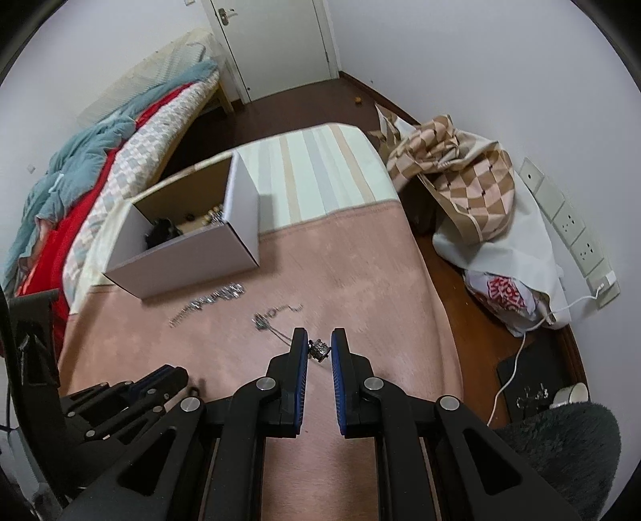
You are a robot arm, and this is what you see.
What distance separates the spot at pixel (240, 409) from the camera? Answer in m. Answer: About 0.062 metres
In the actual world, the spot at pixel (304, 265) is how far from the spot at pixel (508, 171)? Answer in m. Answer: About 0.584 metres
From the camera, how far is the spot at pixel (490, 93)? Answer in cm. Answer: About 45.1 centimetres
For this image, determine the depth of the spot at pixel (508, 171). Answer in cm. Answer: About 44.2 centimetres
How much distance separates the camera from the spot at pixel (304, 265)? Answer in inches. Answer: About 9.3 inches
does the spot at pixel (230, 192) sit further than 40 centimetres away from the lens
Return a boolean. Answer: False
